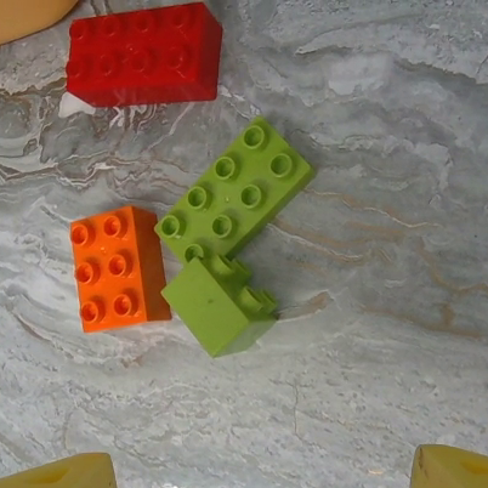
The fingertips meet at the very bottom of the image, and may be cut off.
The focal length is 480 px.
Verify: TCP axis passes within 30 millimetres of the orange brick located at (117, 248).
No.

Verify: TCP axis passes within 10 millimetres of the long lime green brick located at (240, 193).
No.

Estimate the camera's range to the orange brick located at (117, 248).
About 192 millimetres.

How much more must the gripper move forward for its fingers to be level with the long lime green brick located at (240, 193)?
About 109 millimetres.

